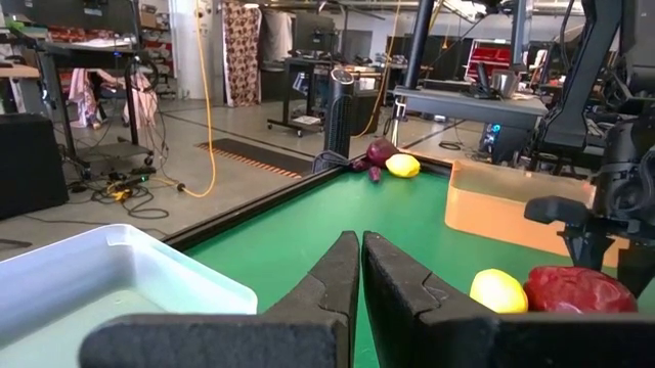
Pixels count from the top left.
Which sideways direction, as seen in the image, moves the gripper away from the tan tray at (487, 205)? Answer: Left.
With the camera as the reference point, is the yellow lemon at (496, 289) closer or farther than the tan tray at (487, 205)? Answer: Closer.
The yellow lemon stays where it is. Does the tan tray at (487, 205) need to move up or down in the image to get there? Answer: Down.
To line the gripper up with the yellow lemon along the image's horizontal axis, should it move left or right? Answer: Right.
